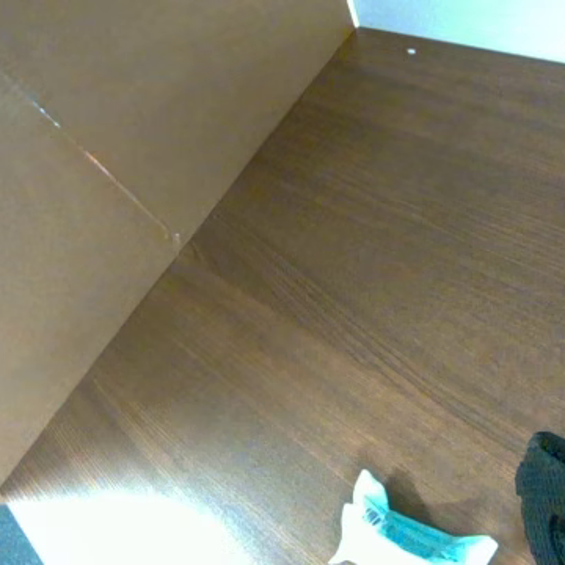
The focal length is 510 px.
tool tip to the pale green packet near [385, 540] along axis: 20.3 centimetres
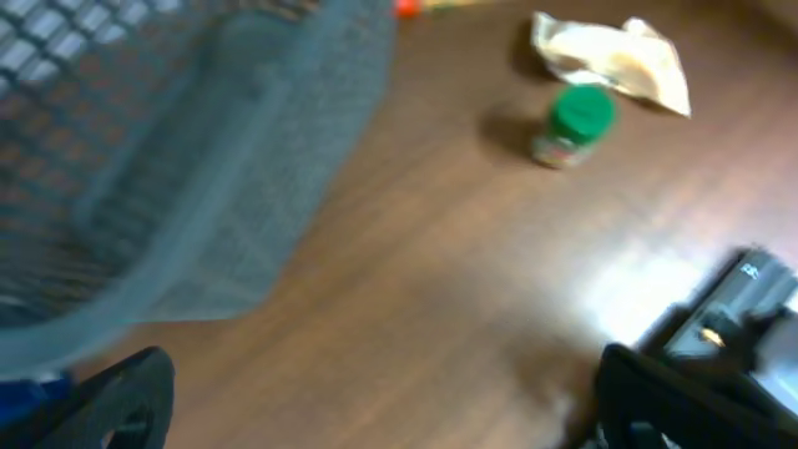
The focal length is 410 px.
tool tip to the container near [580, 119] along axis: 36.5 centimetres
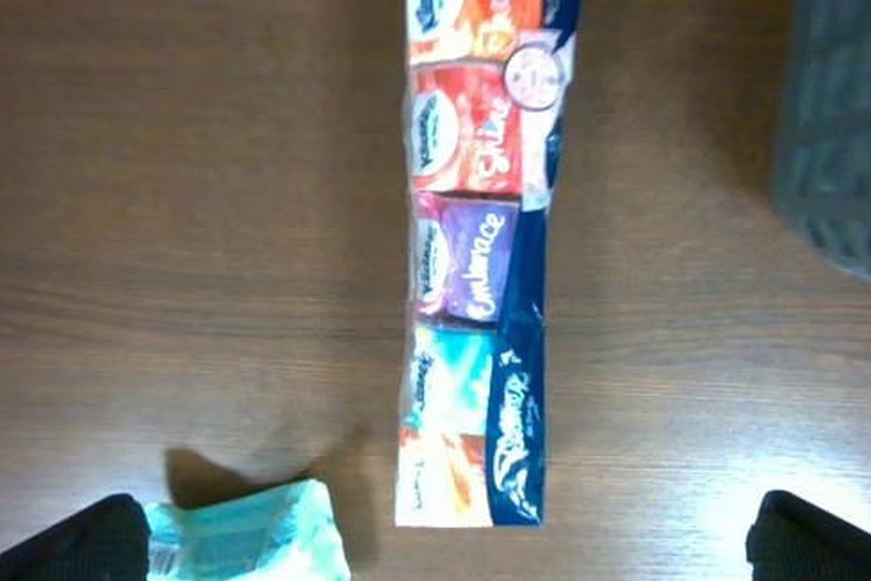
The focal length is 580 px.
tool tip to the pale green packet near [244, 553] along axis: 15.2 centimetres
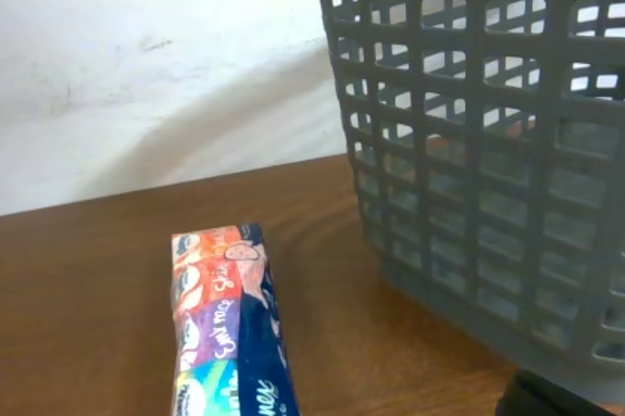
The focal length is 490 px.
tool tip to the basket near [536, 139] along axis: 13.4 centimetres
